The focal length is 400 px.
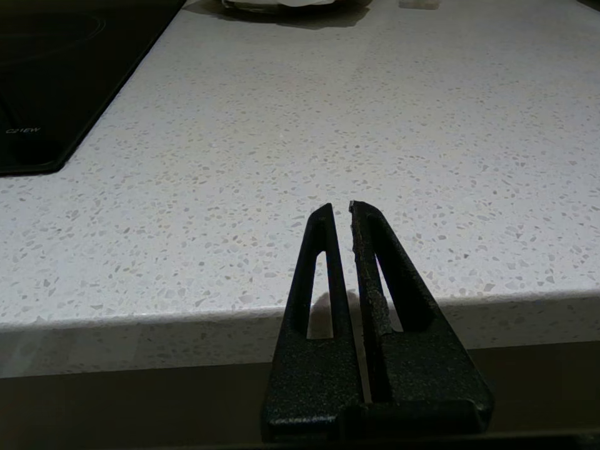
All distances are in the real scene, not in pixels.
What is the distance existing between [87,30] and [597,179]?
465 millimetres

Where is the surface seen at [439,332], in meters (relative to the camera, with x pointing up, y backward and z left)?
(-0.022, -0.080, -0.028)

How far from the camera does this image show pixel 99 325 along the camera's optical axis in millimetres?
159

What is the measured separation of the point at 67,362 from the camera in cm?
17.0

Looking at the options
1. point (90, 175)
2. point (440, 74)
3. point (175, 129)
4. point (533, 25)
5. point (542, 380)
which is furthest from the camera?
point (533, 25)

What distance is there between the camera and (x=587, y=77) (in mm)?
295

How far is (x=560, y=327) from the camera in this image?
0.164 metres

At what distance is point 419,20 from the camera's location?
41.4 cm

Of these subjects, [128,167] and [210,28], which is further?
[210,28]

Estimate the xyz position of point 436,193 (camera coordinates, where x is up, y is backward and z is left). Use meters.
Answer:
(0.016, -0.203, -0.069)

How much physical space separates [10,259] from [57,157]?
76 millimetres

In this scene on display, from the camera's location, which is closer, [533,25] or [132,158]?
[132,158]

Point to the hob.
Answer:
(10, 69)

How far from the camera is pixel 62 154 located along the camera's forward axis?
0.791ft

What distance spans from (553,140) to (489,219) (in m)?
0.091

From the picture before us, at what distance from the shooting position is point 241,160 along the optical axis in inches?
9.26

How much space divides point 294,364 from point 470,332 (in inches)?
4.52

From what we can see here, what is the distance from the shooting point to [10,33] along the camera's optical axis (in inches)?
16.84
